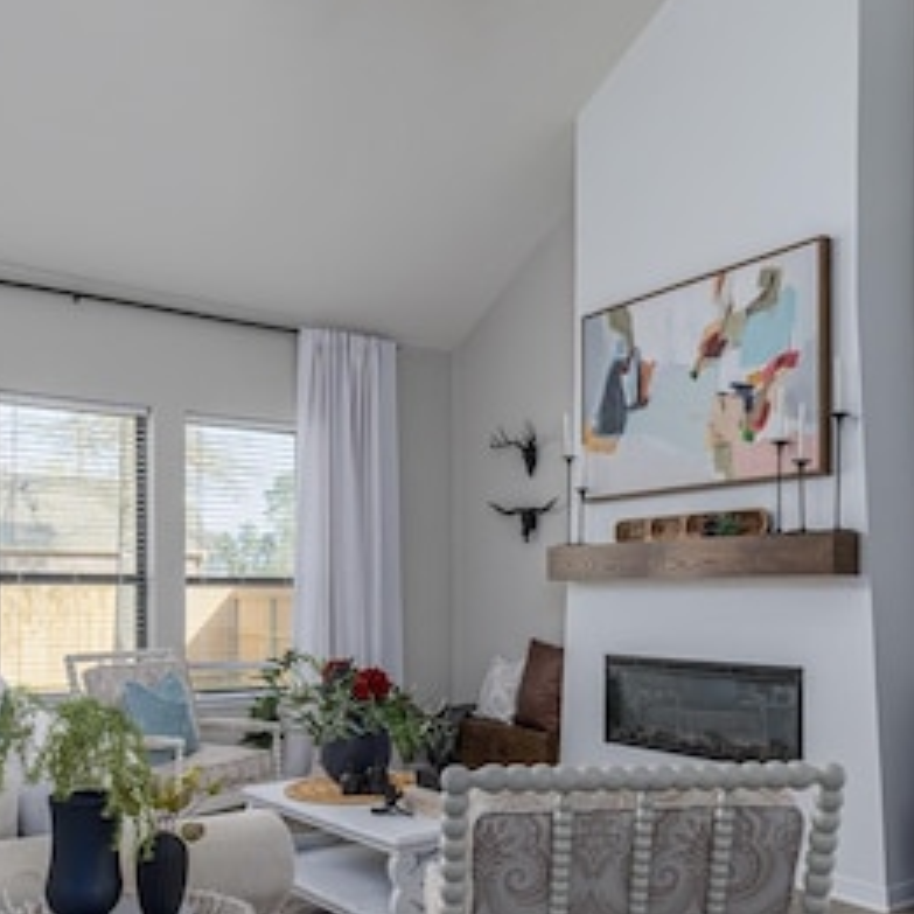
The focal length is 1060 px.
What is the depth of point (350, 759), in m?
3.61
